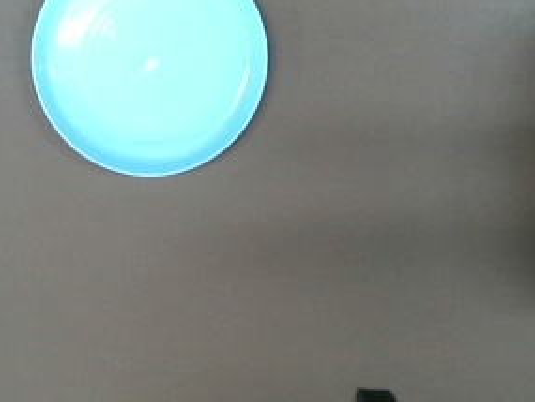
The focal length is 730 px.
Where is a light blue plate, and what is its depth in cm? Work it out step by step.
Location: (152, 57)
Endpoints: (30, 57), (269, 57)
Size in the image = 269 − 30 = 239 px
Physical size ≈ 18.8 cm
Distance = focal length × physical size / size in the image = 730 × 18.8 / 239 = 57.4 cm
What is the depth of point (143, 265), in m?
0.61
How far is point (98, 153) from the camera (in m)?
0.59
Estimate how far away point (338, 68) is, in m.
0.59
